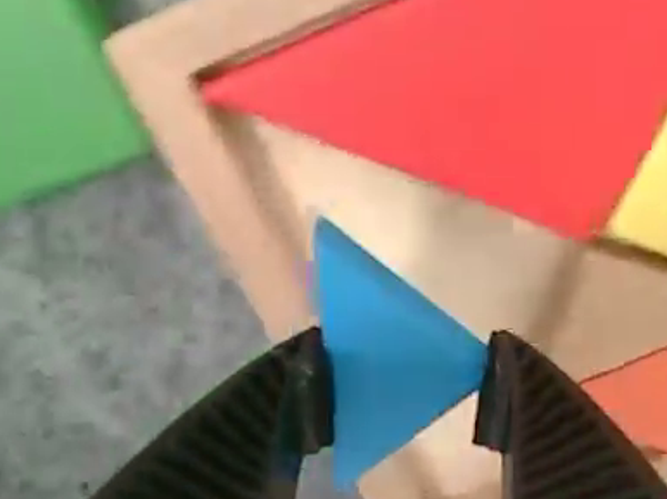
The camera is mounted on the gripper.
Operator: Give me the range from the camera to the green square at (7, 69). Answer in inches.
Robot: 4.9 inches
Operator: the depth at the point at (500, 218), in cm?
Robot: 13.4 centimetres
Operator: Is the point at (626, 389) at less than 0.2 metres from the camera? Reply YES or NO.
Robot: YES
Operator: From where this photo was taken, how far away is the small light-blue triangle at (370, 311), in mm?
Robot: 127 millimetres
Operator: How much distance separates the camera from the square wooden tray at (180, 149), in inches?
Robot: 5.1 inches
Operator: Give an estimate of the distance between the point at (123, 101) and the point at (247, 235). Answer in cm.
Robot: 2.9 centimetres
